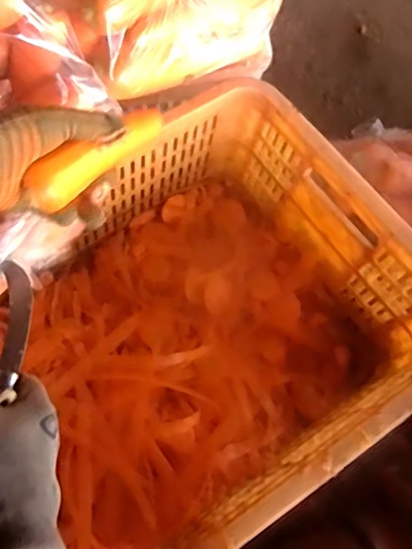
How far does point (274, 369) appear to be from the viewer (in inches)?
29.18

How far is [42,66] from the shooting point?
1.681 ft

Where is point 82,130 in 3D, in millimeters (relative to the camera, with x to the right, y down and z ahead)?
(-89, -104, 393)

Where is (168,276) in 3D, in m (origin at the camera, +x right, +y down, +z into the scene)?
(-0.051, 0.000, 0.728)

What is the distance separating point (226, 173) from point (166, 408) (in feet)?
1.098

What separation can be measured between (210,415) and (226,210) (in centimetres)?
27.1

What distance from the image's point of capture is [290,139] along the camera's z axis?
2.072ft

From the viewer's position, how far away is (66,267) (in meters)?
0.727

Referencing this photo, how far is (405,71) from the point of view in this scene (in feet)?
3.395

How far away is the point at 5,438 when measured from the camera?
337 millimetres

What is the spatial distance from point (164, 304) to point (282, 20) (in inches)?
25.46

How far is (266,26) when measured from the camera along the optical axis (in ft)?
2.041

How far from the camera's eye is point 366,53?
1045 mm

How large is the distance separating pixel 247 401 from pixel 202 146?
0.972ft

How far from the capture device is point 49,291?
2.296ft

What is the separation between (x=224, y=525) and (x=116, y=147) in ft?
1.002

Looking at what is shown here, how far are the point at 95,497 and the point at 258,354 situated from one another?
256 millimetres

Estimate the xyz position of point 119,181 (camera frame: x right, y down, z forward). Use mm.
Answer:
(-100, -107, 632)
